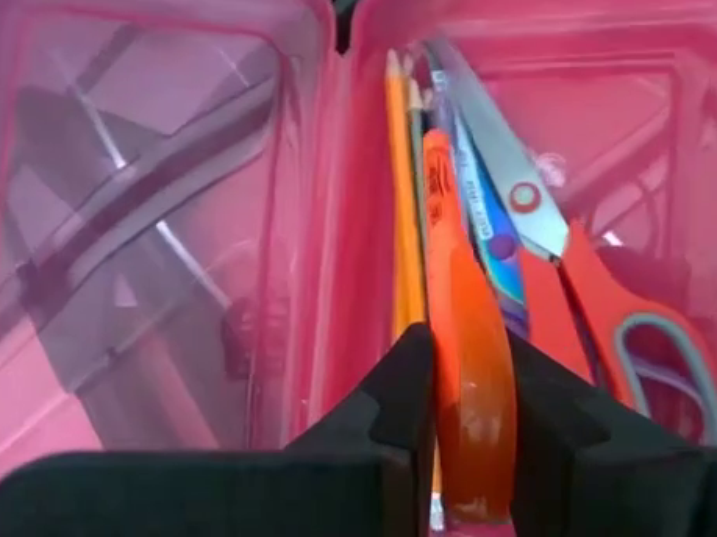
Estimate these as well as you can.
Operator: How far should I advance the hand so its fingertips are level with the scissors at (597, 294)?
A. 90 mm
B. 55 mm
C. 34 mm
D. 21 mm
Robot: B
Operator: Tell the distance of the fingers tips to the orange marker at (469, 350).
A. 78 mm
B. 23 mm
C. 13 mm
D. 43 mm
Robot: B
Operator: By how much, and which way, is the scissors at (597, 294) off to the side of the gripper?
A. right 50 mm
B. left 50 mm
Robot: A
